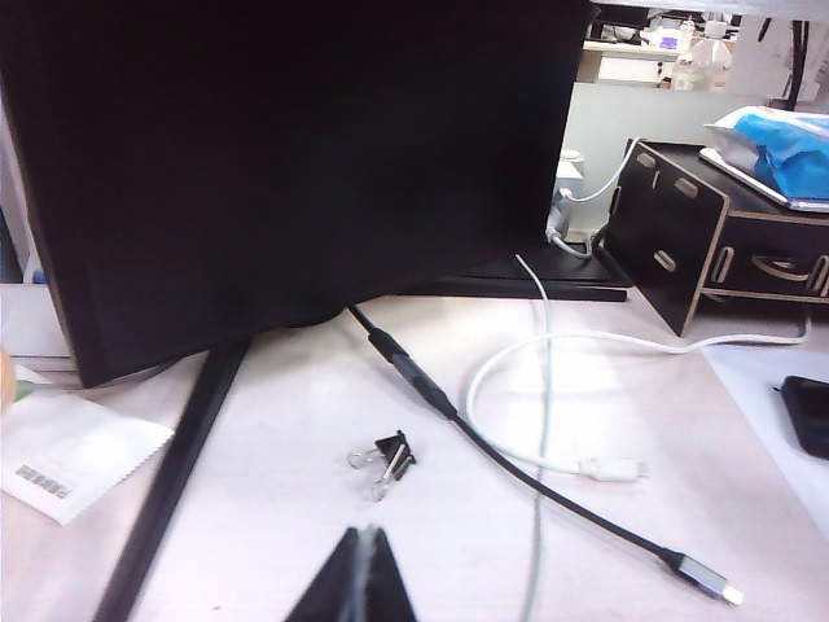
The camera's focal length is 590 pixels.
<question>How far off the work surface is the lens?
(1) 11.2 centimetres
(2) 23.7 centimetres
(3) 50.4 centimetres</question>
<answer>2</answer>
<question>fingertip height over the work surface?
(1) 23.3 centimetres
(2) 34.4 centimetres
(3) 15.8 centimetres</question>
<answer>3</answer>
